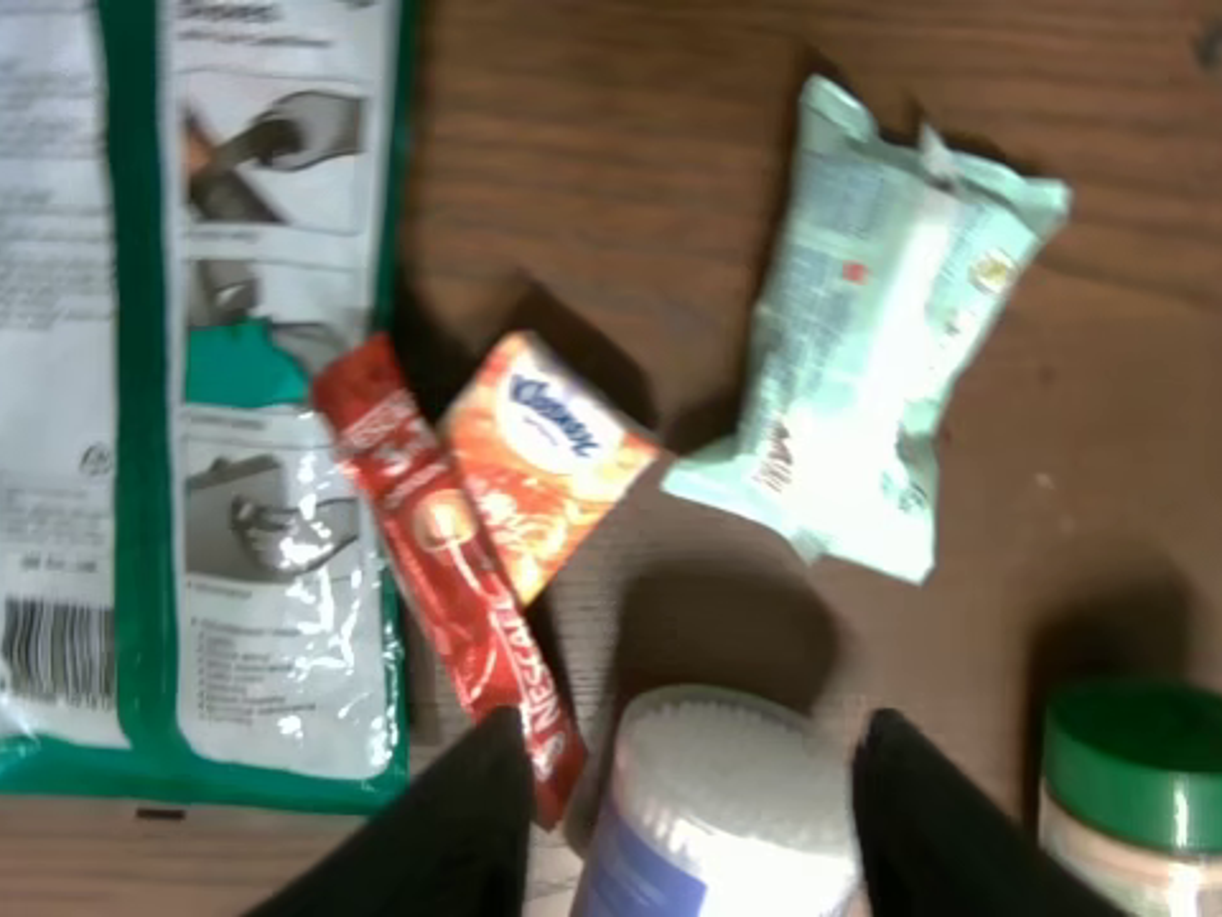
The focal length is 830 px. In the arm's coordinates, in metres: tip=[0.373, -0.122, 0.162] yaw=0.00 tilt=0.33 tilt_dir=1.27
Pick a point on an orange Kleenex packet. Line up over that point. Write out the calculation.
Orange Kleenex packet: pixel (553, 454)
Spot straight below the gripper: (628, 490)
Offset right in the picture ≈ -0.022 m
Offset up in the picture ≈ 0.016 m
Picture right, in the arm's axes = (cos(yaw), sin(yaw)) = (cos(0.00), sin(0.00)) = (1.000, 0.000)
Picture up, in the arm's axes = (-sin(yaw), cos(yaw)) = (0.000, 1.000)
Move = offset right × picture right + offset up × picture up = -0.022 × (1.000, 0.000) + 0.016 × (0.000, 1.000) = (-0.022, 0.016) m
Target = tip + move = (0.373, -0.122) + (-0.022, 0.016) = (0.351, -0.106) m
Length of the move = √((-0.022)² + 0.016²) = 0.027 m
Lined up to begin with (within 0.02 m)? 0.027 ≥ 0.02, so no
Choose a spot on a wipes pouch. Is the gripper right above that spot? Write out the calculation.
Wipes pouch: pixel (920, 225)
Spot straight below the gripper: (628, 490)
Offset right in the picture ≈ 0.077 m
Offset up in the picture ≈ 0.079 m
Picture right, in the arm's axes = (cos(yaw), sin(yaw)) = (cos(0.00), sin(0.00)) = (1.000, 0.000)
Picture up, in the arm's axes = (-sin(yaw), cos(yaw)) = (0.000, 1.000)
Move = offset right × picture right + offset up × picture up = 0.077 × (1.000, 0.000) + 0.079 × (0.000, 1.000) = (0.077, 0.079) m
Target = tip + move = (0.373, -0.122) + (0.077, 0.079) = (0.450, -0.043) m
Length of the move = √(0.077² + 0.079²) = 0.110 m
Lined up (within 0.02 m)? 0.110 ≥ 0.02, so no
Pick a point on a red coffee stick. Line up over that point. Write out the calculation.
Red coffee stick: pixel (393, 459)
Spot straight below the gripper: (628, 490)
Offset right in the picture ≈ -0.061 m
Offset up in the picture ≈ 0.017 m
Picture right, in the arm's axes = (cos(yaw), sin(yaw)) = (cos(0.00), sin(0.00)) = (1.000, 0.000)
Picture up, in the arm's axes = (-sin(yaw), cos(yaw)) = (0.000, 1.000)
Move = offset right × picture right + offset up × picture up = -0.061 × (1.000, 0.000) + 0.017 × (0.000, 1.000) = (-0.061, 0.017) m
Target = tip + move = (0.373, -0.122) + (-0.061, 0.017) = (0.312, -0.105) m
Length of the move = √((-0.061)² + 0.017²) = 0.063 m
Lined up to begin with (within 0.02 m)? 0.063 ≥ 0.02, so no
